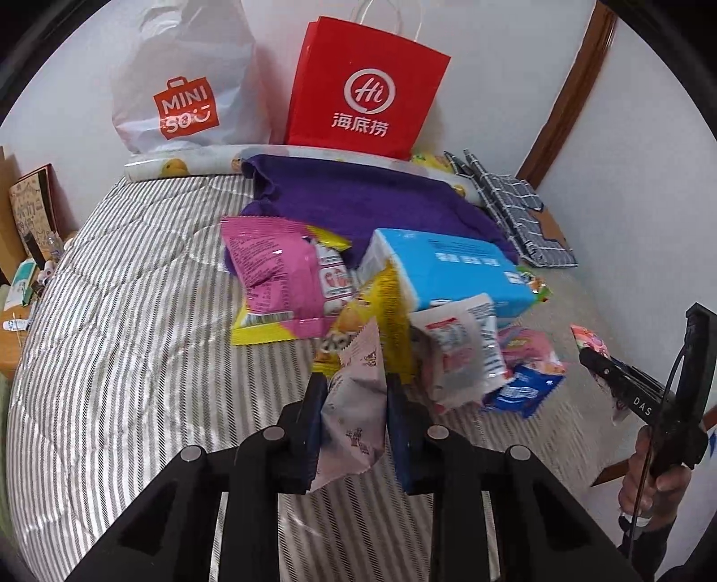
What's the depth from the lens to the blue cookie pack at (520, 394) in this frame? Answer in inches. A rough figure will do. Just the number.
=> 7
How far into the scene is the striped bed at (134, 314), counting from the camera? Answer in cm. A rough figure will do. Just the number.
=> 17
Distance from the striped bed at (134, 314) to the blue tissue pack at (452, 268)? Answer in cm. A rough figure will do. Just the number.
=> 26
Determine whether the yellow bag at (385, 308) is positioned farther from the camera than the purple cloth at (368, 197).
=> No.
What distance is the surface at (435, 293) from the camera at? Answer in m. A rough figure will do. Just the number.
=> 0.19
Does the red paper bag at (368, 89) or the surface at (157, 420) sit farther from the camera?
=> red paper bag at (368, 89)
